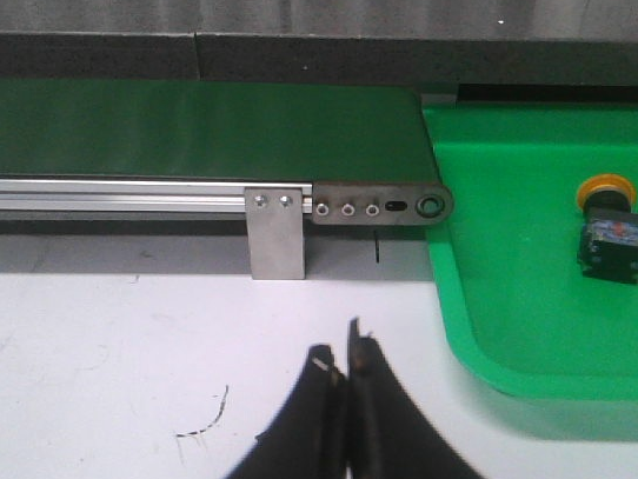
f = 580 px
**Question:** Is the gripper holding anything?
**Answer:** No, nothing visible.

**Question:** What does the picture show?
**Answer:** It shows a close view of a white work surface with a metal-railed dark green panel behind it, a bright green area on the right and dark gripper tips in front.

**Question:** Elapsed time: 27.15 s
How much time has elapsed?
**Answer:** 27.15 seconds have elapsed.

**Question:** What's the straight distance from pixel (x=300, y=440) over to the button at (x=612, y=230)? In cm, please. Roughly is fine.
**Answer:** 33 cm

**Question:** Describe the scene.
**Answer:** A white surface with a few dark marks lies in front of a dark green panel edged with a metal rail and a bracket. On the right is a bright green tray-like area with a small dark object and an orange ring-shaped part on it. Blurry dark gripper tips reach in from the bottom.

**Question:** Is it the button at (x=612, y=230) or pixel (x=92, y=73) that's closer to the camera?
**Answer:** the button at (x=612, y=230)

